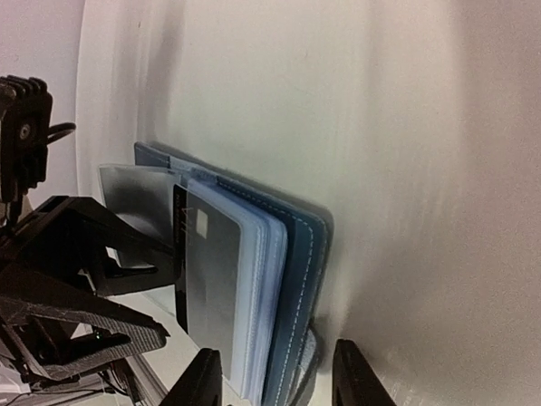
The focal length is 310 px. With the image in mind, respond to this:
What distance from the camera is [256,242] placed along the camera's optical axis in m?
0.097

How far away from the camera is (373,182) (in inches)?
3.18

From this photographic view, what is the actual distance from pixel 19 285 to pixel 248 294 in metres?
0.100

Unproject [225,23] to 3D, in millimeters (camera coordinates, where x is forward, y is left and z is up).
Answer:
(119, 20, 78)

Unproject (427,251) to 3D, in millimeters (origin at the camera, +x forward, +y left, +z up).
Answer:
(71, -40, -12)

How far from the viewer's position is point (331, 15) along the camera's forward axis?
0.081 metres

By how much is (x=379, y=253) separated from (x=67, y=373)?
0.154 meters

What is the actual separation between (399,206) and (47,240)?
16.6 centimetres

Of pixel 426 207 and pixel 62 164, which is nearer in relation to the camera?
pixel 426 207

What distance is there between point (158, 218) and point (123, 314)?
6.1cm

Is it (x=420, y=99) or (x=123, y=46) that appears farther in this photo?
(x=123, y=46)

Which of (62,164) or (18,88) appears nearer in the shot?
(18,88)

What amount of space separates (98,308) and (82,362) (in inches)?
1.53

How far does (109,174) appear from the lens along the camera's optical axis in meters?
0.182

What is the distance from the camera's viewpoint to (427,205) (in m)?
0.070

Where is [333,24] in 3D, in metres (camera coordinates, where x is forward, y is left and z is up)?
(0.081, -0.019, 0.053)

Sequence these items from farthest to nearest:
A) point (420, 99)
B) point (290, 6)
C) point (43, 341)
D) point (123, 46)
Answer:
point (123, 46), point (43, 341), point (290, 6), point (420, 99)

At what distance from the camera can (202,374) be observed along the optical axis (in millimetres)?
73

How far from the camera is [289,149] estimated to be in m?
0.102

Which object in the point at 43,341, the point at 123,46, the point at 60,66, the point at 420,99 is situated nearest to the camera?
the point at 420,99

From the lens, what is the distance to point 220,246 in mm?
117

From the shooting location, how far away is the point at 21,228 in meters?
0.135

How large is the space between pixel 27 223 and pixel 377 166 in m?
0.179
